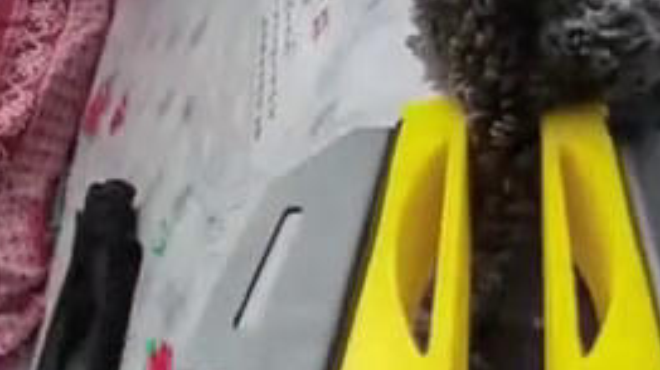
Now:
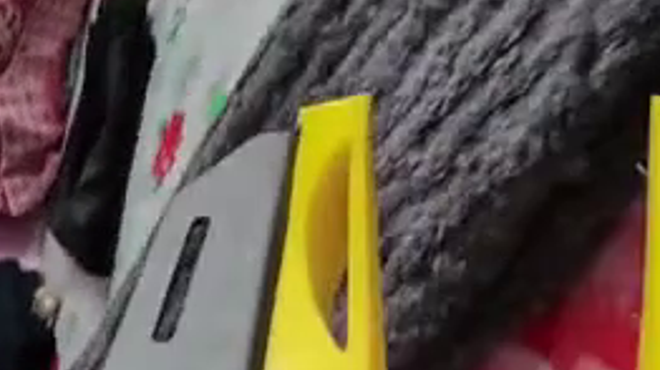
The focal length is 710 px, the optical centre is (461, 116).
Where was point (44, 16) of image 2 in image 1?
[29, 154]
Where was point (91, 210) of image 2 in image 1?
out of view
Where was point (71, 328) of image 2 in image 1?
out of view
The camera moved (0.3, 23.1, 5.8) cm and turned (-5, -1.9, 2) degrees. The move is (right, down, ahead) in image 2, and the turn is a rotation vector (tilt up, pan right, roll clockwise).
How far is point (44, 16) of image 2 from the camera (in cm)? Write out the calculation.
Same point in image 1: (29, 154)
Lens distortion: too large to triangulate
Depth ≈ 152.1 cm
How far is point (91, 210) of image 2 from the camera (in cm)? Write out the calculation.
Same point in image 1: out of view, so can't triangulate
Depth ≈ 90.2 cm
